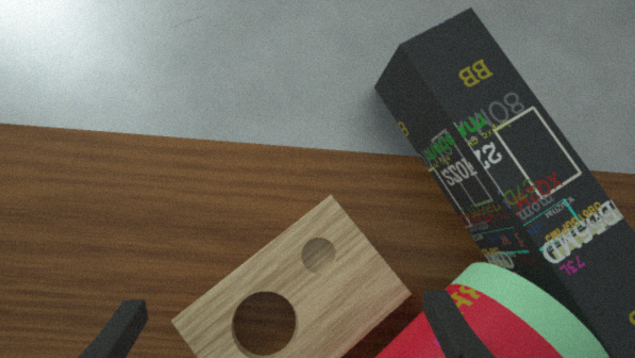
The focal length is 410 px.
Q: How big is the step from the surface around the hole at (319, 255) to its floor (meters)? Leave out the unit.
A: 0.006
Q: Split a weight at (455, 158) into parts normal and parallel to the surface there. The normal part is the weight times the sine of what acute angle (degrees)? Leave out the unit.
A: 0
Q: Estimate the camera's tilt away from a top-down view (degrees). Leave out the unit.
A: 16
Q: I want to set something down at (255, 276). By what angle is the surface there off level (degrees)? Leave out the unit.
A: 0
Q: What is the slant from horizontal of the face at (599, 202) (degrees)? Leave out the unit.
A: 0
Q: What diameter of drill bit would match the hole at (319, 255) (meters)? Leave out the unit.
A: 0.018
